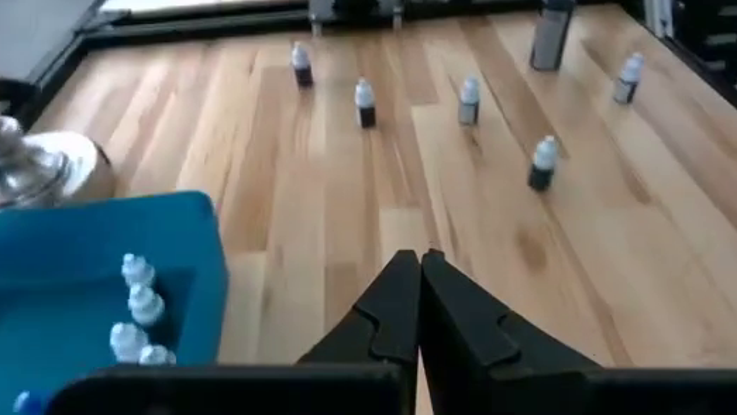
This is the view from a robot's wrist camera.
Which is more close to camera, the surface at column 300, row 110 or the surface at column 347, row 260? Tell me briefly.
Closer: the surface at column 347, row 260
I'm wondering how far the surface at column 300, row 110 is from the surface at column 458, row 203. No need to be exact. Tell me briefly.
approx 9 in
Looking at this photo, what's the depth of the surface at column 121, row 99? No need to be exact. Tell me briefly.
Looks like 23 in.
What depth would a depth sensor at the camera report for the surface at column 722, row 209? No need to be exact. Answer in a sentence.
The camera is 14 in from the surface at column 722, row 209.
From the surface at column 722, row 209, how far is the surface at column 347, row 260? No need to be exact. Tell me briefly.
Looks like 12 in.
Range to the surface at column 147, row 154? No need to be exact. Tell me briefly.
About 20 in.
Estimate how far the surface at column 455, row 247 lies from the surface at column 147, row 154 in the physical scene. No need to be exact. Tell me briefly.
Roughly 14 in.
